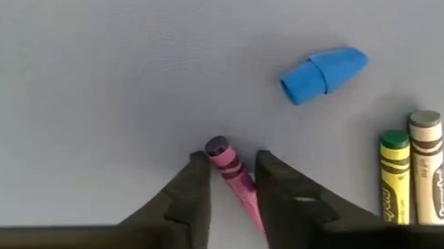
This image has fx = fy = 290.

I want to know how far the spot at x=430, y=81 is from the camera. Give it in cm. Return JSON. {"answer_cm": 9.4}
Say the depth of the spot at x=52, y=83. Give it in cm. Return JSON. {"answer_cm": 8.2}
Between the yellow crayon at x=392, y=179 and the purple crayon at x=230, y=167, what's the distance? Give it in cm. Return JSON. {"answer_cm": 5.8}
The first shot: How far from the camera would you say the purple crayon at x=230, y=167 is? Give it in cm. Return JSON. {"answer_cm": 9.6}
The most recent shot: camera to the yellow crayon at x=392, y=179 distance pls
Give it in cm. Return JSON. {"answer_cm": 10.5}
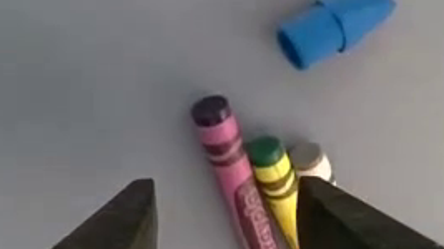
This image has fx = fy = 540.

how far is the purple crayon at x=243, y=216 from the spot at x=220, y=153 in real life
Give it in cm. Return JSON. {"answer_cm": 2.0}
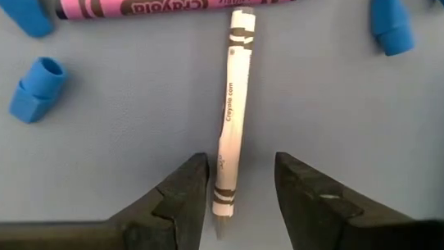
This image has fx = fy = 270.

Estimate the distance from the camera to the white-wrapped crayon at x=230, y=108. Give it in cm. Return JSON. {"answer_cm": 9.9}
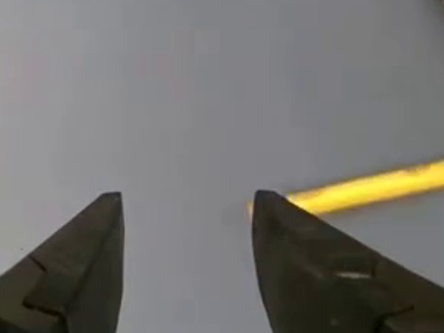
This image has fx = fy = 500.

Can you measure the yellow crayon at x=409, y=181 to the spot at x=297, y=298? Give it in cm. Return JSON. {"answer_cm": 10.8}
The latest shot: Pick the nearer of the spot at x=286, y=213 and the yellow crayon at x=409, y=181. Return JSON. {"answer": "spot at x=286, y=213"}
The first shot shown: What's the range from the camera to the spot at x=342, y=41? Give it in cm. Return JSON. {"answer_cm": 8.5}
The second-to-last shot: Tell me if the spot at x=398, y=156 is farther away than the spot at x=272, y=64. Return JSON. {"answer": true}
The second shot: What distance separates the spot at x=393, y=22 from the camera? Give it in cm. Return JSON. {"answer_cm": 12.8}
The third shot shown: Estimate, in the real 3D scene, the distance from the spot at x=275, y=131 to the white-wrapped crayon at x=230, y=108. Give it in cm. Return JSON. {"answer_cm": 2.3}
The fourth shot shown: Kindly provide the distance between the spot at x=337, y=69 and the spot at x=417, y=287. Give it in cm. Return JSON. {"answer_cm": 13.0}
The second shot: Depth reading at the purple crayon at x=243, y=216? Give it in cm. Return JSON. {"answer_cm": 13.1}
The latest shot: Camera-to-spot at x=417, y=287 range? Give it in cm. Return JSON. {"answer_cm": 7.1}
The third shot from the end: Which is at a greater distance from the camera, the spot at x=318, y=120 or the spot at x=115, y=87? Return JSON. {"answer": "spot at x=318, y=120"}
